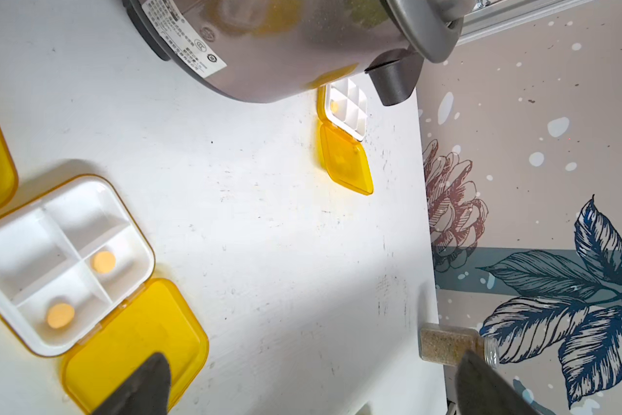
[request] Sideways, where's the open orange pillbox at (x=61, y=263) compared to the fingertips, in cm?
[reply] Probably 13.1 centimetres to the left.
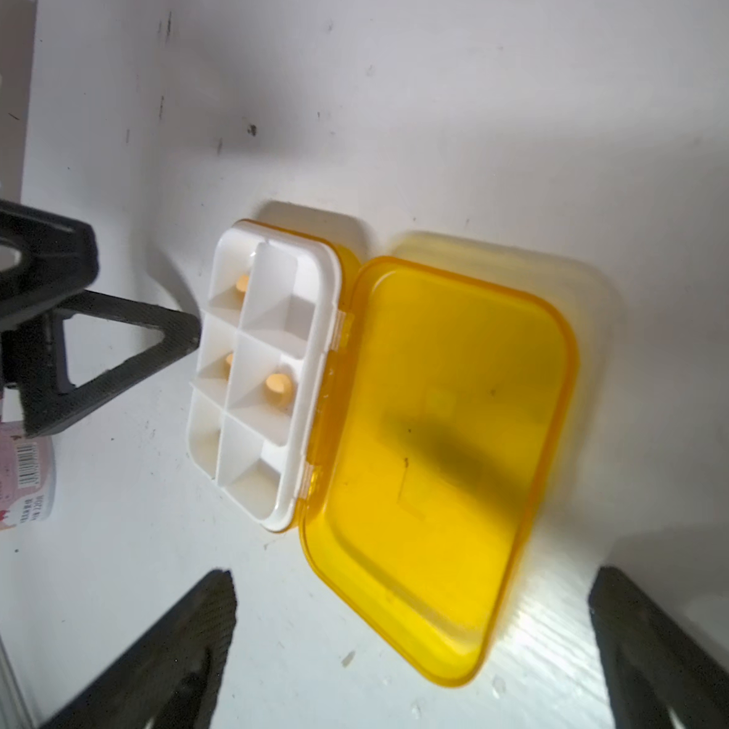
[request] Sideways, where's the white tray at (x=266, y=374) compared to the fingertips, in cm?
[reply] Probably 5.5 centimetres to the left.
